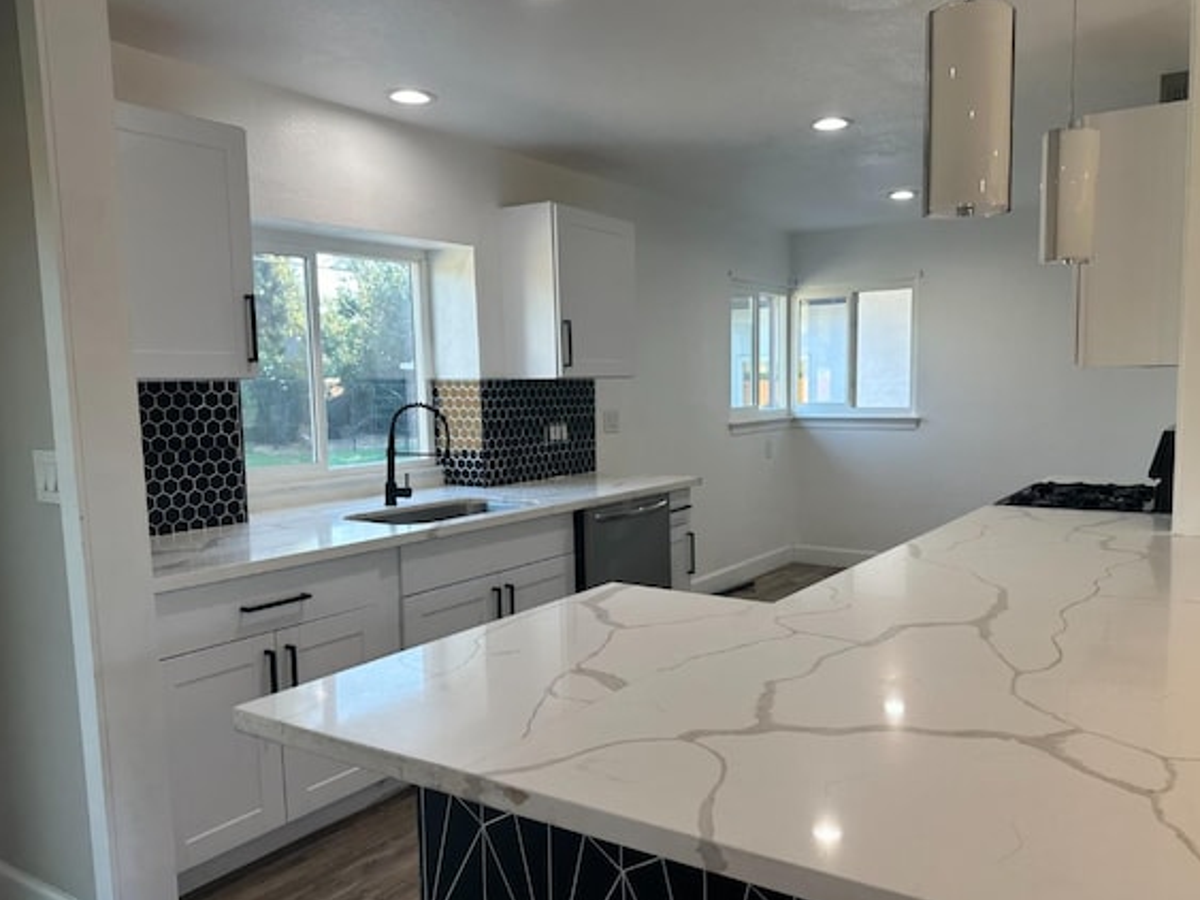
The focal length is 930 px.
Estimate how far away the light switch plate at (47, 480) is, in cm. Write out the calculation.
Opposite edges: (43, 449), (48, 503)
Actual span: about 12.3 cm
Apparent span = sqrt((48 - 43)^2 + (503 - 449)^2) = 54 px
Distance from the camera = focal length * actual span / apparent span = 930 * 12.3 / 54 = 211.8 cm
